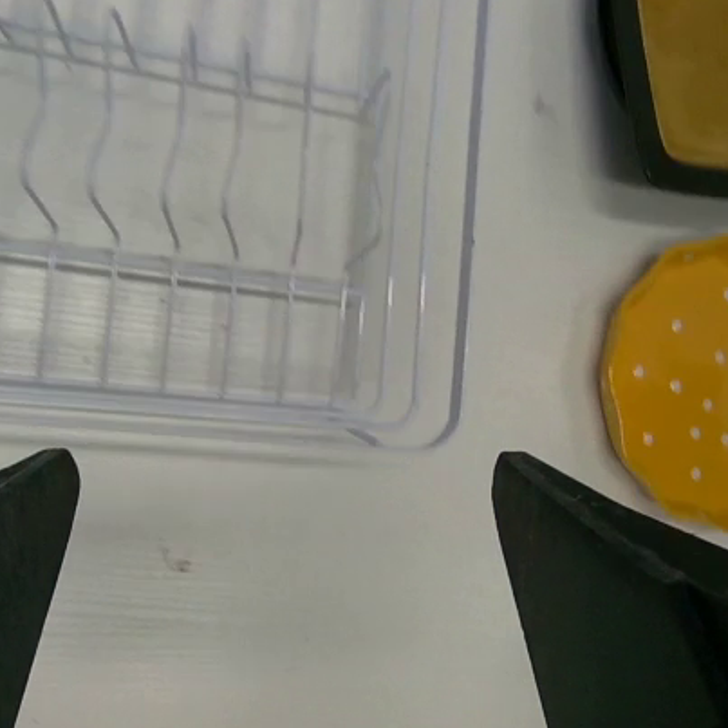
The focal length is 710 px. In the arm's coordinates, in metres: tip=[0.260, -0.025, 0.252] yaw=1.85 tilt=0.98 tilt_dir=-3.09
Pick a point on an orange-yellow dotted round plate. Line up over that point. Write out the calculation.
Orange-yellow dotted round plate: pixel (721, 365)
Spot straight below the gripper: (160, 439)
Offset right in the image ≈ 0.369 m
Offset up in the image ≈ 0.047 m
Image right, in the arm's axes = (cos(yaw), sin(yaw)) = (cos(1.85), sin(1.85)) = (-0.276, 0.961)
Image up, in the arm's axes = (-sin(yaw), cos(yaw)) = (-0.961, -0.276)
Move = offset right * image right + offset up * image up = 0.369 * (-0.276, 0.961) + 0.047 * (-0.961, -0.276) = (-0.147, 0.342) m
Target = tip + move = (0.260, -0.025) + (-0.147, 0.342) = (0.113, 0.317) m
Distance to move = sqrt((-0.147)^2 + 0.342^2) = 0.372 m
Lined up already (within 0.02 m)? 0.372 >= 0.02, so no
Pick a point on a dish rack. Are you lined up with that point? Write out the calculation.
Dish rack: pixel (196, 221)
Spot straight below the gripper: (160, 439)
Offset right in the image ≈ 0.016 m
Offset up in the image ≈ 0.118 m
Image right, in the arm's axes = (cos(yaw), sin(yaw)) = (cos(1.85), sin(1.85)) = (-0.276, 0.961)
Image up, in the arm's axes = (-sin(yaw), cos(yaw)) = (-0.961, -0.276)
Move = offset right * image right + offset up * image up = 0.016 * (-0.276, 0.961) + 0.118 * (-0.961, -0.276) = (-0.118, -0.017) m
Target = tip + move = (0.260, -0.025) + (-0.118, -0.017) = (0.142, -0.042) m
Distance to move = sqrt((-0.118)^2 + (-0.017)^2) = 0.119 m
Lined up (within 0.02 m)? 0.119 >= 0.02, so no
